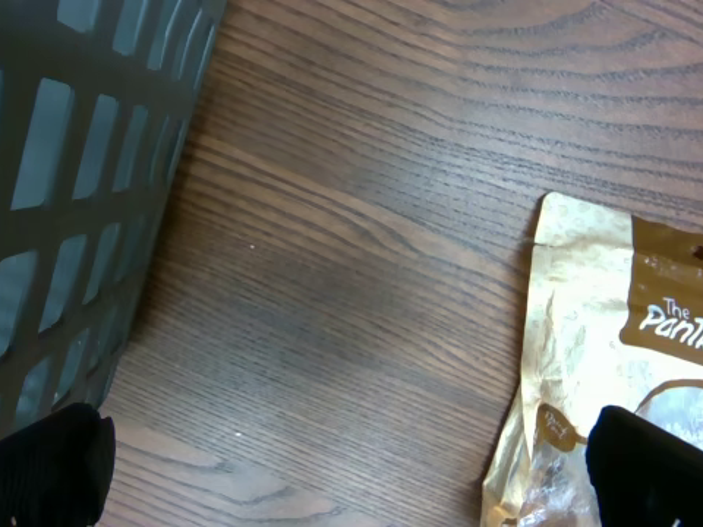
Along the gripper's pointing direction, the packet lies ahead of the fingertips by 4.8 inches.
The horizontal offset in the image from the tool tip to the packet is 6.3 inches to the right.
